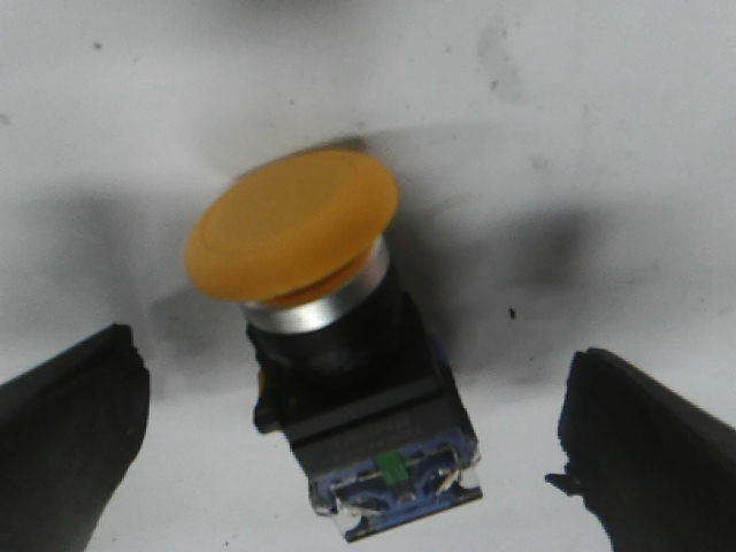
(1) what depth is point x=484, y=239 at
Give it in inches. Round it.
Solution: ~5 in
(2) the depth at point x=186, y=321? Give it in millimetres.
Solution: ~126 mm
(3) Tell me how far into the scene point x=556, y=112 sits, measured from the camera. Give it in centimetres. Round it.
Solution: ~11 cm
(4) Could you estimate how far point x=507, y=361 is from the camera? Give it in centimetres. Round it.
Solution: ~14 cm
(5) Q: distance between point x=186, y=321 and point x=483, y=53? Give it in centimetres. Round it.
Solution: ~8 cm
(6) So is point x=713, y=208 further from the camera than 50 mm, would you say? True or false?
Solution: True
